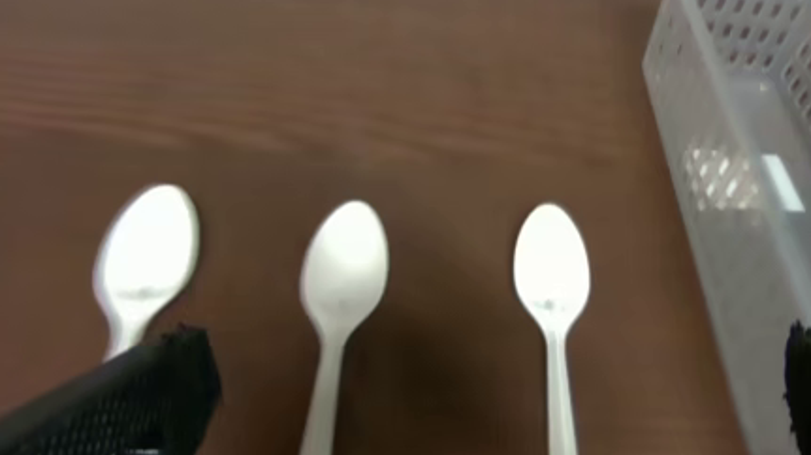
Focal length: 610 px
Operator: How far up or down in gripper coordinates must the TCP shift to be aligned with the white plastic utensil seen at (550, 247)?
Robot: Down by 10.7 centimetres.
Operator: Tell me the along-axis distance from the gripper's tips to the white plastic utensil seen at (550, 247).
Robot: ~17.9 centimetres.
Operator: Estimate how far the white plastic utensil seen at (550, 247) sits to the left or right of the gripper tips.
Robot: Right by 2.8 centimetres.
